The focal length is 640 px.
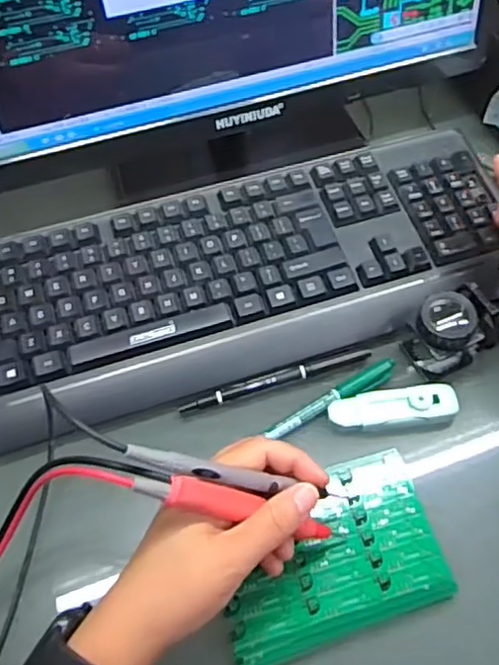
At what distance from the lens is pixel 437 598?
37.8cm

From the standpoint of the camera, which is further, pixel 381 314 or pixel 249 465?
pixel 381 314

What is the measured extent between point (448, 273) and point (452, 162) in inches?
4.17

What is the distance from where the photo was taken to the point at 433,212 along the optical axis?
0.502 meters

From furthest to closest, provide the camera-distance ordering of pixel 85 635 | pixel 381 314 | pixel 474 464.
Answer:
pixel 381 314
pixel 474 464
pixel 85 635

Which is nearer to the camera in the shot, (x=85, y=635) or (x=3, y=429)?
(x=85, y=635)

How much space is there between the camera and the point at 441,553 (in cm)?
39.0

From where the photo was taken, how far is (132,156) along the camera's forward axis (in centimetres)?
57.2

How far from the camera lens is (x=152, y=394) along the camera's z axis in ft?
1.488

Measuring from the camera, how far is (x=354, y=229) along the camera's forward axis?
19.57 inches

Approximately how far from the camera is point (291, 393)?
1.494 feet

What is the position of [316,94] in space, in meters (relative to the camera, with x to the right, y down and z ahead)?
(0.063, -0.224, 0.592)

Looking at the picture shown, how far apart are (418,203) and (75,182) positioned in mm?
311

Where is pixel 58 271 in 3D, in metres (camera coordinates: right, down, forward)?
(-0.139, -0.045, 0.479)

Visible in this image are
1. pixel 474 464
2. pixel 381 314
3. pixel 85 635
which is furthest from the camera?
pixel 381 314

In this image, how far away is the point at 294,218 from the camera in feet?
1.635

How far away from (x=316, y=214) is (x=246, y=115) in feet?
0.330

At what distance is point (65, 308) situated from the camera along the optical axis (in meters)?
0.465

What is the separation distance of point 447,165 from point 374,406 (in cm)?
22.4

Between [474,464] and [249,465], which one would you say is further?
[474,464]

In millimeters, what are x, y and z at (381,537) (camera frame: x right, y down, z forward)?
(81, 124, 395)

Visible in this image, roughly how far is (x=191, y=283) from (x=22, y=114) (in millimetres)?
338

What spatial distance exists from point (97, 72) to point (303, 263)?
1.309 feet
